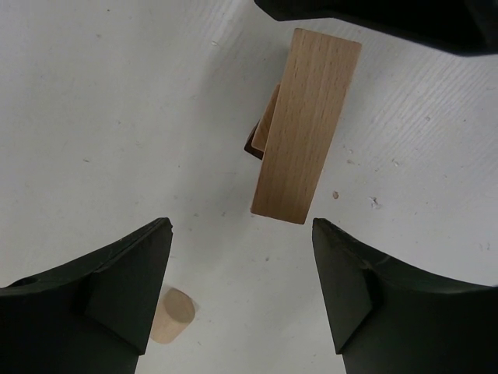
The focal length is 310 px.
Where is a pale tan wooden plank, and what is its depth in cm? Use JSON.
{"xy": [322, 60], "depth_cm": 10.8}
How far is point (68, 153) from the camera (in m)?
0.209
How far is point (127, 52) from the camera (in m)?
0.180
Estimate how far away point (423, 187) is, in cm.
19.8
